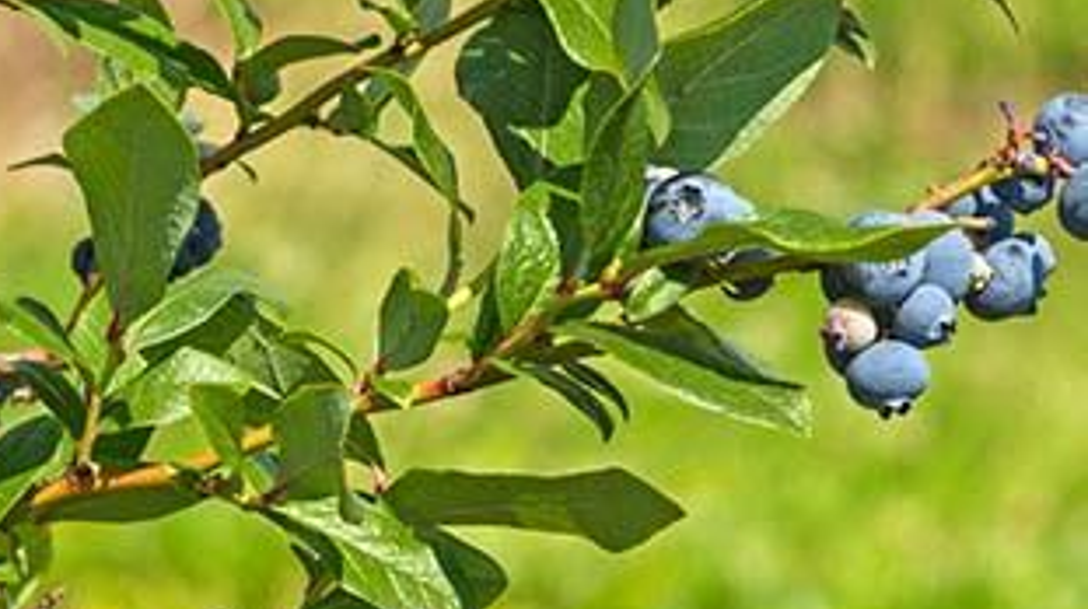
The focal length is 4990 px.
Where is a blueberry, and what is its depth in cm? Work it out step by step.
Pixel: (690, 208)
Endpoints: (645, 215), (746, 201)
Span in the image = √((746 - 645)² + (215 - 201)²) = 102 px
True span ≈ 1.7 cm
Depth = focal length × true span / span in the image = 4990 × 1.7 / 102 = 83.2 cm
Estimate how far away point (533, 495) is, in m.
0.86
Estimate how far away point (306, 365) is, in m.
0.88
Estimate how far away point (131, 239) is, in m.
0.85
